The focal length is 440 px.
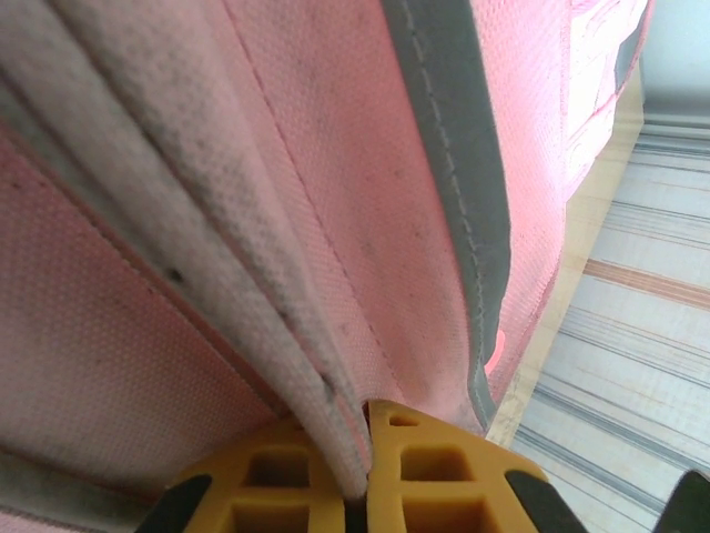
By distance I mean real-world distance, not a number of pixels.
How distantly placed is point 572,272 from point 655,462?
0.931ft

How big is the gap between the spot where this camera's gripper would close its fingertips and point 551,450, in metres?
0.71

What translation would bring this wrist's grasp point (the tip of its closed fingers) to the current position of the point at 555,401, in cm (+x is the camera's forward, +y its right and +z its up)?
(59.7, 32.4, -18.0)

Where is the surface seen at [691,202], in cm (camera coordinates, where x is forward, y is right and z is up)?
(65.9, 52.1, 9.8)

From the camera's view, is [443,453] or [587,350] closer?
[443,453]

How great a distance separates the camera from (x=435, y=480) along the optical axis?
7.4 cm

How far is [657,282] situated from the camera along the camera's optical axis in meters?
0.66

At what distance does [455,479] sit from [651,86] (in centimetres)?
84.8

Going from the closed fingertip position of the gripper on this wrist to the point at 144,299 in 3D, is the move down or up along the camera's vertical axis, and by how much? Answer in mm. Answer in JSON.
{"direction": "up", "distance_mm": 30}

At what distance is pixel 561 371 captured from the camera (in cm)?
69.5

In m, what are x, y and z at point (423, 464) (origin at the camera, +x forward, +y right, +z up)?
(0.073, 0.012, -0.033)

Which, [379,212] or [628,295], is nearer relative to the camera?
[379,212]

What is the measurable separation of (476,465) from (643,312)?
0.73 meters

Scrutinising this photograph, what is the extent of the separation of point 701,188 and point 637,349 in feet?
0.87

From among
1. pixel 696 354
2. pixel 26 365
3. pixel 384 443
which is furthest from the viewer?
pixel 696 354

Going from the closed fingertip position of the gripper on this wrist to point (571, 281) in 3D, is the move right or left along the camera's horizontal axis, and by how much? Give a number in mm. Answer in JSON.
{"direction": "right", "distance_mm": 329}

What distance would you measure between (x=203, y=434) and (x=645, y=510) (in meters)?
0.74

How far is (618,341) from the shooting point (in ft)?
2.18

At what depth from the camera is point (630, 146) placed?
67.2 cm

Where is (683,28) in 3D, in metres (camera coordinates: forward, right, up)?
(0.575, 0.443, 0.317)

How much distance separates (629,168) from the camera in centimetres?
71.9

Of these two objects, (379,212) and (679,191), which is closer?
(379,212)

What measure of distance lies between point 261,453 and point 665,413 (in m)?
0.73

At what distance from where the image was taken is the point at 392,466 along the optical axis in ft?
0.22

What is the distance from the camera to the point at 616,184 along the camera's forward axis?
0.68 metres

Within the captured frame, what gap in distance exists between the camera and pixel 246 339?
5.1 cm

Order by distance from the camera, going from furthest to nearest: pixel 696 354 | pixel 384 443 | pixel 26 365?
pixel 696 354 > pixel 384 443 > pixel 26 365
